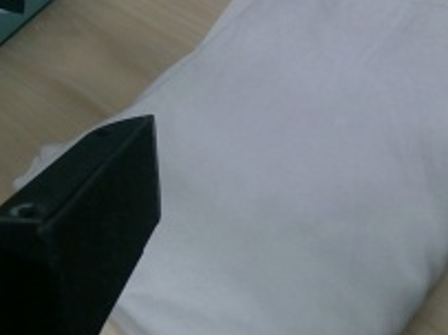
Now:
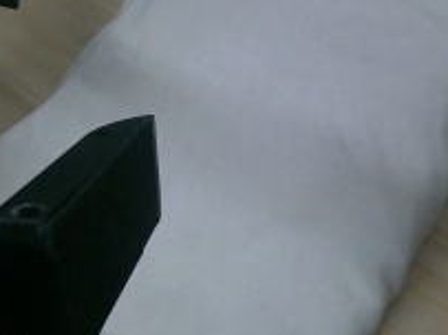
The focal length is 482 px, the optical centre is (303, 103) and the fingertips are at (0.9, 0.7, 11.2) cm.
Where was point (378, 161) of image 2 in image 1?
[426, 167]
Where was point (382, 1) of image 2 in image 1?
[434, 49]
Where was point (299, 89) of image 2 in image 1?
[359, 111]
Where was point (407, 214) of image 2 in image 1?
out of view
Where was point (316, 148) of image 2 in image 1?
[373, 157]
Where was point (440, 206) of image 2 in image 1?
out of view
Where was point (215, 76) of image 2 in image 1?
[286, 96]
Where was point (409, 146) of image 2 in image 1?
out of view
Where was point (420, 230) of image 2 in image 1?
out of view
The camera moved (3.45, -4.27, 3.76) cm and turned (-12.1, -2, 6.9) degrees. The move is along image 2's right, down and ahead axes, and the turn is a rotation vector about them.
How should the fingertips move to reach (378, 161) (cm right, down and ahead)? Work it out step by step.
Match in image 1: (426, 167)
Lens distortion: small
Corrected for the turn = (426, 167) rotated by (12.1, 2, -6.9) degrees = (445, 49)
Parallax in y = 49 − 161 = -112 px
Pixels from centre = 49 − 103 = -54 px
Depth = (focal length × move down − pixels from centre × move ahead) / parallax = (482 × (-4.27) − (-54) × 3.76) / (-112) = (-2058.14 − (-203.04)) / (-112) = -1855.1 / (-112) = 16.6 cm
Right of the camera = (x − centre x) × depth / focal length = (378 − 303) × 16.6 / 482 = 2.6 cm
Down from the camera = (y − centre y) × depth / focal length = (161 − 103) × 16.6 / 482 = 2.0 cm
Offset = (right, down, depth) − fingertips = (2.6, 2.0, 16.6) − (0.9, 0.7, 11.2) = (1.7, 1.3, 5.4) cm
Between the fingers? no
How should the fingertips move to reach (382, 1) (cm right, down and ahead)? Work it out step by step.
Match in image 1: (434, 49)
Lens distortion: small
Corrected for the turn = (434, 49) rotated by (12.1, 2, -6.9) degrees = (445, -77)
Parallax in y = -77 − 1 = -78 px
Pixels from centre = -77 − 103 = -180 px
Depth = (focal length × move down − pixels from centre × move ahead) / parallax = (482 × (-4.27) − (-180) × 3.76) / (-78) = (-2058.14 − (-676.8)) / (-78) = -1381.34 / (-78) = 17.7 cm
Right of the camera = (x − centre x) × depth / focal length = (382 − 303) × 17.7 / 482 = 2.9 cm
Down from the camera = (y − centre y) × depth / focal length = (1 − 103) × 17.7 / 482 = -3.7 cm
Offset = (right, down, depth) − fingertips = (2.9, -3.7, 17.7) − (0.9, 0.7, 11.2) = (2.0, -4.4, 6.5) cm
Between the fingers? no
